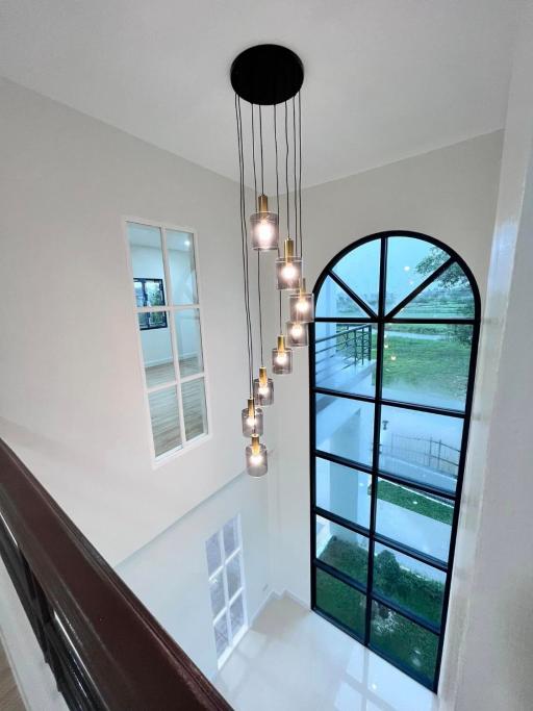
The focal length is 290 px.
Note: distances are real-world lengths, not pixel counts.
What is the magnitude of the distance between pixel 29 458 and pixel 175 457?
3.65 ft

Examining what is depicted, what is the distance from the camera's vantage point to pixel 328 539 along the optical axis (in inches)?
149

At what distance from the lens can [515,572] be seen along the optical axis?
1.44 feet

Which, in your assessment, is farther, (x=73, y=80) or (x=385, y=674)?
(x=385, y=674)

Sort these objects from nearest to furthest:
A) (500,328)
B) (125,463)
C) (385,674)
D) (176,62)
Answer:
(500,328)
(176,62)
(125,463)
(385,674)

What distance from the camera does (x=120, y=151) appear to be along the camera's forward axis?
2.01m

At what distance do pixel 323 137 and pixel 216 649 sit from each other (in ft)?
17.5

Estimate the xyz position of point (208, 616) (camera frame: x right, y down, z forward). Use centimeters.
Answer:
(-65, 292, 319)

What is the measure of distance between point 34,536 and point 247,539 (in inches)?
146

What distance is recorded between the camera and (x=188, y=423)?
9.39 ft

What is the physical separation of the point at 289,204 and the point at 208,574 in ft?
14.0

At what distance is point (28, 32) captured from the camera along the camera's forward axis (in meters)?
1.29

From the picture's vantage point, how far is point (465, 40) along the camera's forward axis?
1.38 meters

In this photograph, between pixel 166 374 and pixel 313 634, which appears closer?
pixel 166 374

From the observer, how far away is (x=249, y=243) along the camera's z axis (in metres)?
3.17

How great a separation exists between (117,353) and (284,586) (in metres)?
4.30

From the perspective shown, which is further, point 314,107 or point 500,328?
point 314,107

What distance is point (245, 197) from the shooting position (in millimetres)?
3070

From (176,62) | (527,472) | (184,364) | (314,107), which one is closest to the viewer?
(527,472)

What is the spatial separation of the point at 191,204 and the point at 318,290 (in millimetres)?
1557

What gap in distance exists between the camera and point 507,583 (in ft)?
1.47

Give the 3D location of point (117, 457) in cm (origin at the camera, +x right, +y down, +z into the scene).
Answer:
(-113, 77, 216)

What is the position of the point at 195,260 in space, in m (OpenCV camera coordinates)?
(-0.66, -0.88, 2.64)
